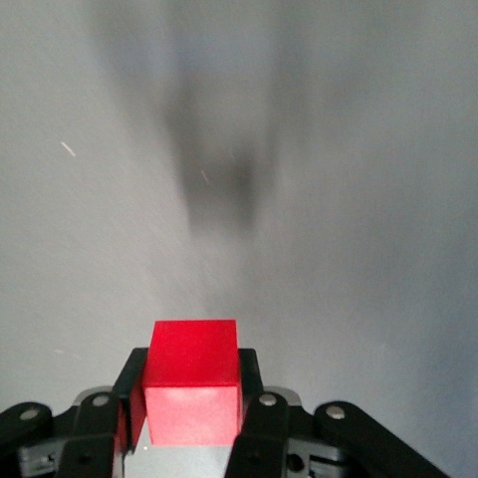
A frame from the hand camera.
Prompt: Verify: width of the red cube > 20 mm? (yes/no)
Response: yes

